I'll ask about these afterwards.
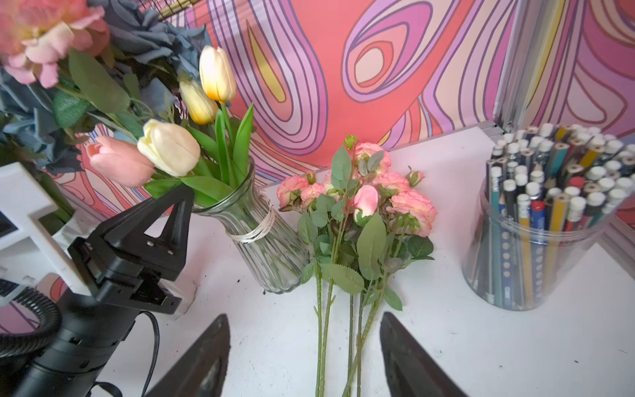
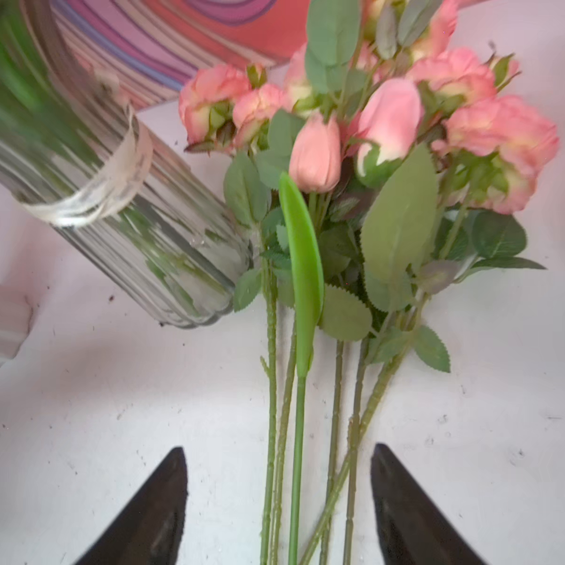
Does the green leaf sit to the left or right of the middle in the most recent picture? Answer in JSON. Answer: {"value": "right"}
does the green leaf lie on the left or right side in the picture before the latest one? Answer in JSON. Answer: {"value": "left"}
